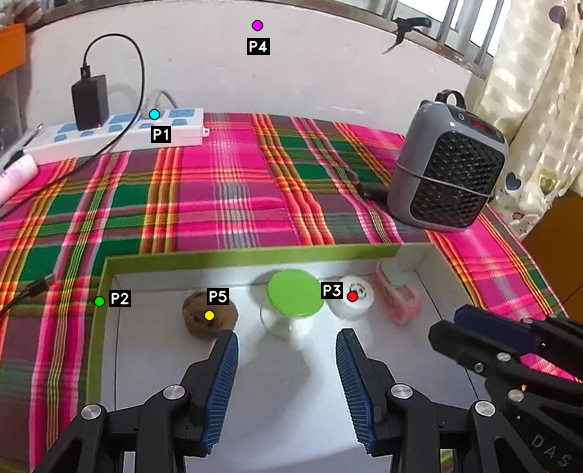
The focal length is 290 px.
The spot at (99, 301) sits 0.127 meters from the camera.
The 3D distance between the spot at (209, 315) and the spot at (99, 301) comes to 0.063 meters.
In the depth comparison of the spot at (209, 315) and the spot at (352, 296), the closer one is the spot at (209, 315).
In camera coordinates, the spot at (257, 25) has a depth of 0.378 meters.
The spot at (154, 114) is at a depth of 0.315 meters.
